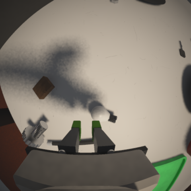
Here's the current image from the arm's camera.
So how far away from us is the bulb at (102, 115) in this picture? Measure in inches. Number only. 5.8
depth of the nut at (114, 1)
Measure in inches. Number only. 6.8
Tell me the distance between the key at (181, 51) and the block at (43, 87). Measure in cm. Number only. 35.0
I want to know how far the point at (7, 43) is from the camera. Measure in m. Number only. 0.191
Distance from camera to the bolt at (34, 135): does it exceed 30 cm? no
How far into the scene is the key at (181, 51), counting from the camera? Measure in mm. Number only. 166
